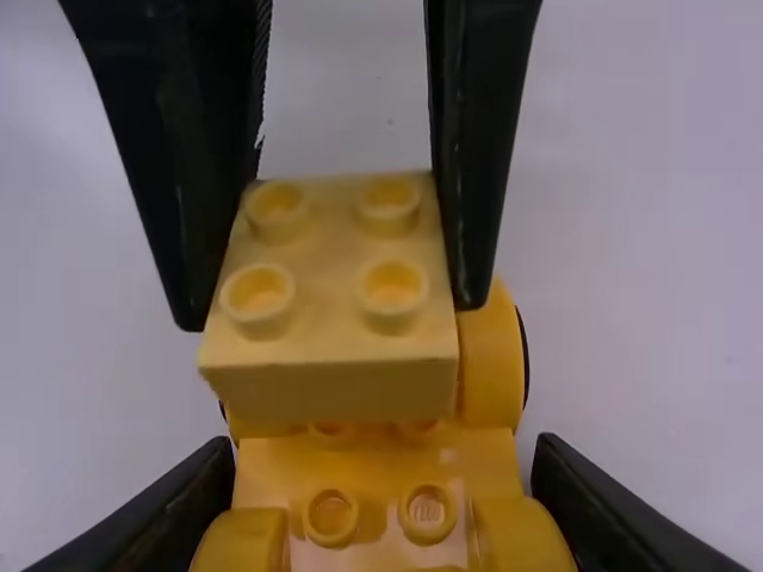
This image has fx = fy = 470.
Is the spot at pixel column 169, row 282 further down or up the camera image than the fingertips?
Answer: up
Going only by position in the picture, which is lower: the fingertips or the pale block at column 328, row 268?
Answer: the fingertips
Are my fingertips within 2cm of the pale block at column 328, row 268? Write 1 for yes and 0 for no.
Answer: 0
